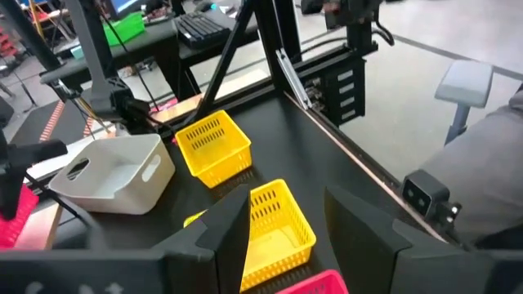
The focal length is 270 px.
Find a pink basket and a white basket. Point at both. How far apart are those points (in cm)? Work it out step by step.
Pink basket: pixel (322, 282), depth ≈ 27.0 cm
White basket: pixel (126, 194), depth ≈ 44.3 cm
Offset in the image plane ≈ 29.8 cm
Depth offset = 44.3 - 27.0 = 17.3 cm
Distance = sqrt(offset in the image plane^2 + depth offset^2) = sqrt(29.8^2 + 17.3^2) = 34.5 cm
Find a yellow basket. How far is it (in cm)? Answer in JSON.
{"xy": [282, 237], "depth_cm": 38.0}
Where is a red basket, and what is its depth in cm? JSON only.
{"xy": [28, 196], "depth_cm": 46.3}
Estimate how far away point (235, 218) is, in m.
0.07
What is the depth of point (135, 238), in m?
0.44
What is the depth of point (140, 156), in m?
0.58
